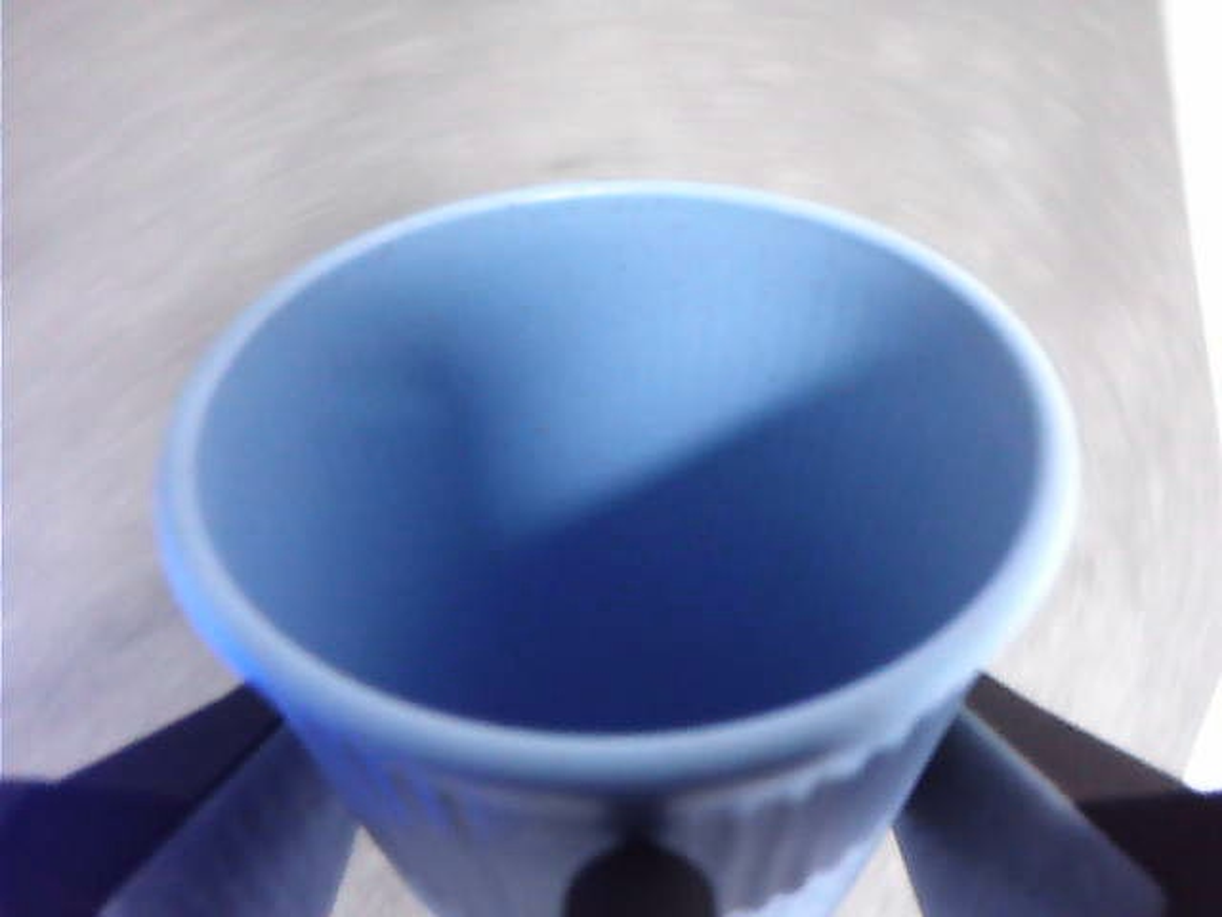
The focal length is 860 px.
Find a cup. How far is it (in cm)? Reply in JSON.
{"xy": [617, 514], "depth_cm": 12.5}
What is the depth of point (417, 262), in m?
0.10
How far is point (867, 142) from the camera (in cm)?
35.1
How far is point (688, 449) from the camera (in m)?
0.12
